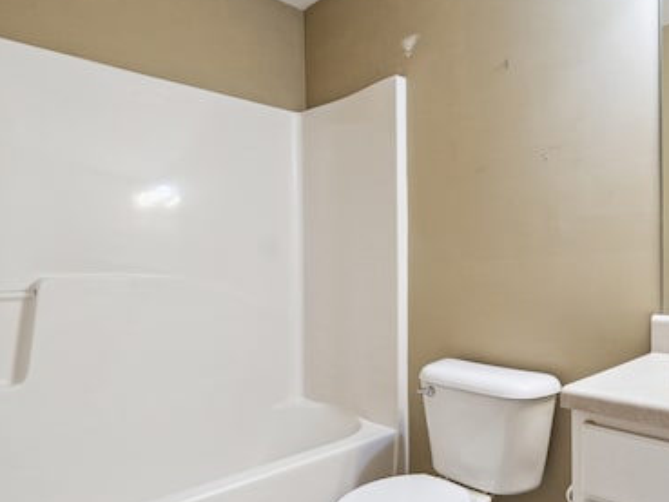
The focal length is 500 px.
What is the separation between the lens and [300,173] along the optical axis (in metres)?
2.61

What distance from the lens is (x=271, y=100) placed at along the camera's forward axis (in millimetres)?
2624

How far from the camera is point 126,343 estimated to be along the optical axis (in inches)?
83.2

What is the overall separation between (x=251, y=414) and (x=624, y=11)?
2144 mm

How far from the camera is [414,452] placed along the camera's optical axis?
203 centimetres

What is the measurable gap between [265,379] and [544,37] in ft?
6.11

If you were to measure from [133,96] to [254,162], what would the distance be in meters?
0.54

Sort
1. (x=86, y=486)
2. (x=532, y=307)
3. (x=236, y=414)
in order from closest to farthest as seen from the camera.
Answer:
(x=532, y=307)
(x=86, y=486)
(x=236, y=414)

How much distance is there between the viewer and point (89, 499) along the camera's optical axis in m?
1.98

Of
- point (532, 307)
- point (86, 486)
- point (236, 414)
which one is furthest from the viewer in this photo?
point (236, 414)

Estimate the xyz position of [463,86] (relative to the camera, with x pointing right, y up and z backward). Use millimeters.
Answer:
(488, 611, -1827)

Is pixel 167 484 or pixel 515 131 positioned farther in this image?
pixel 167 484

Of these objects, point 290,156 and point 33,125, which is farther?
point 290,156

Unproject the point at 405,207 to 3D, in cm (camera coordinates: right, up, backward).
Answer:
(30, 18, -205)

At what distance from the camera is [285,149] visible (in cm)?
257

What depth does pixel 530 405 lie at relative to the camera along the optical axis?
1.42m

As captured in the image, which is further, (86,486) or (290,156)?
(290,156)

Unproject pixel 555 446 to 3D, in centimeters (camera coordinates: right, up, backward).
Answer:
(72, -64, -149)

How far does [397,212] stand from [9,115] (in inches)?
53.9

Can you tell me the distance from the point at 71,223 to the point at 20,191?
0.58 feet

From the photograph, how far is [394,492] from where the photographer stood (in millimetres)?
1406

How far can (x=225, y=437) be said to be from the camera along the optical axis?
7.54ft

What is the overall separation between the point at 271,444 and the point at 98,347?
85cm
